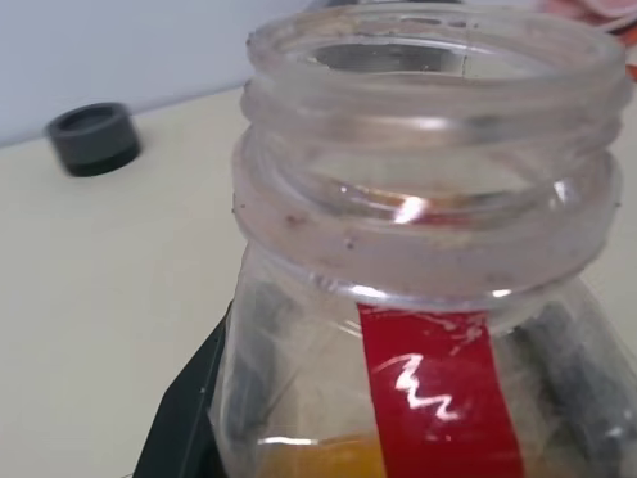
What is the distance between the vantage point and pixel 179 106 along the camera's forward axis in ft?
1.603

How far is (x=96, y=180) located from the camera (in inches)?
15.77

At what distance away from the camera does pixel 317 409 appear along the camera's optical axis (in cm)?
9.0

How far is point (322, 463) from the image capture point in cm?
8.0

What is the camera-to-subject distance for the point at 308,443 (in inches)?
3.28

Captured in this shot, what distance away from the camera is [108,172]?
0.407 metres

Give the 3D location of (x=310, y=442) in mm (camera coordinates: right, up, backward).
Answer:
(-1, -34, -83)

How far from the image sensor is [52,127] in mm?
414

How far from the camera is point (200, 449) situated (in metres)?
0.065

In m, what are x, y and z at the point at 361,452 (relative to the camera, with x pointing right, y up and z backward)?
(0.007, -0.035, -0.080)

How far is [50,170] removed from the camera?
0.426 meters
